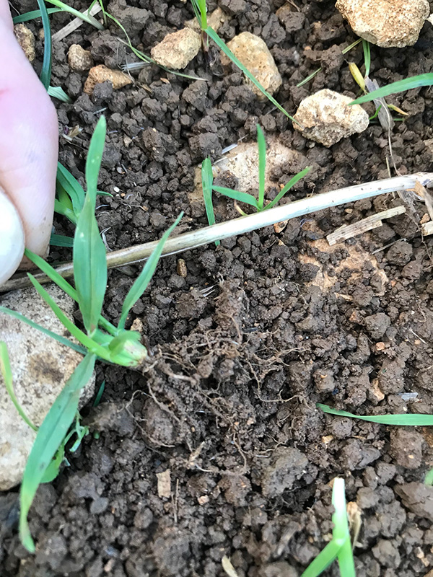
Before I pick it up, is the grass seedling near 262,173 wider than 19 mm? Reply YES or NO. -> YES
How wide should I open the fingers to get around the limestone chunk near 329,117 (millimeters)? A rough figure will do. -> 24
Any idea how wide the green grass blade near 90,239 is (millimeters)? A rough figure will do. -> 7
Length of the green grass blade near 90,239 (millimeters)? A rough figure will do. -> 56
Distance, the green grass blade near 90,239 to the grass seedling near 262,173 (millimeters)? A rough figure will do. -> 54
